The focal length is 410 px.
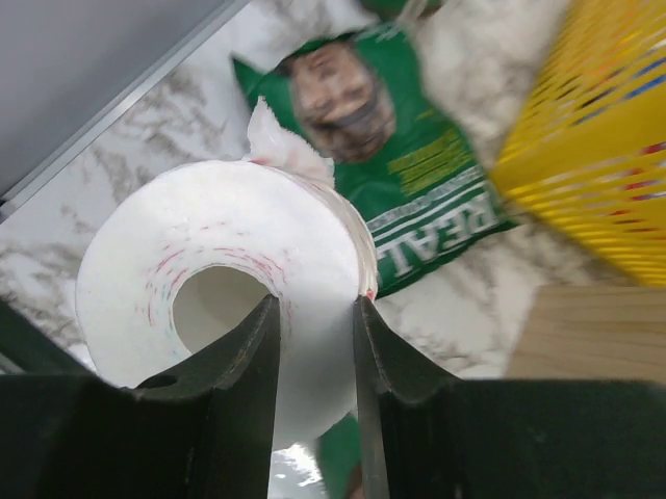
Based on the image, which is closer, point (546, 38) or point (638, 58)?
point (638, 58)

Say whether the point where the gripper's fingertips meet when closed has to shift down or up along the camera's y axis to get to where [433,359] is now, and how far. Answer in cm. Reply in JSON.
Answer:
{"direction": "down", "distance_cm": 8.2}

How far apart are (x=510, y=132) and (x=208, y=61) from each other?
0.988 feet

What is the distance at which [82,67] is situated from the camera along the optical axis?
305mm

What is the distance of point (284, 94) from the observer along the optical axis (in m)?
0.32

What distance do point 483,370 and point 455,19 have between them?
1.186 ft

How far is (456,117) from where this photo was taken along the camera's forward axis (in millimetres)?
413

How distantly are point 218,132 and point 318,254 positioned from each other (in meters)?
0.27

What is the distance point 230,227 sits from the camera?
13.5cm

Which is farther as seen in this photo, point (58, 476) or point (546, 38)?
point (546, 38)

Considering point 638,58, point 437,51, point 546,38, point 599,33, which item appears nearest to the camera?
point 638,58

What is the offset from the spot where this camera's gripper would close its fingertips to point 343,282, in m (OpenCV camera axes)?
(0.009, -0.010, -0.013)

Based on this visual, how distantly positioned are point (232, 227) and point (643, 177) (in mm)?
274

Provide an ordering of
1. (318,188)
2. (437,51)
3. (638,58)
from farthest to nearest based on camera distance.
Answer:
(437,51) > (638,58) > (318,188)

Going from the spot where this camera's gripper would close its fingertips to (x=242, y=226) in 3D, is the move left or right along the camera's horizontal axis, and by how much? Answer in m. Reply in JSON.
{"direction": "left", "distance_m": 0.024}

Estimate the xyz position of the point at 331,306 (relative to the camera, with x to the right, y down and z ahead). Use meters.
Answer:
(-0.001, 0.017, 0.137)

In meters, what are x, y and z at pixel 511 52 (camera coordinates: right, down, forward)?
(0.188, -0.216, 0.432)

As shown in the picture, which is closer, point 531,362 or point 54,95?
point 54,95

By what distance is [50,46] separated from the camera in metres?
0.27

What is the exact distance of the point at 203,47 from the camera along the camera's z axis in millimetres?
365

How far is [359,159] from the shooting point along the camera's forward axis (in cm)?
34.8

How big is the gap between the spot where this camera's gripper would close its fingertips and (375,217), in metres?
0.22

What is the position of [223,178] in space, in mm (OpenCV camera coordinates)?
(-37, -25, 132)

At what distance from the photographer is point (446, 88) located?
41.3 cm

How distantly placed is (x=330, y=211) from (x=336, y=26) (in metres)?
0.33

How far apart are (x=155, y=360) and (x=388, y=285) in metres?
0.23

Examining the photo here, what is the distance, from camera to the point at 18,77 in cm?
26.7
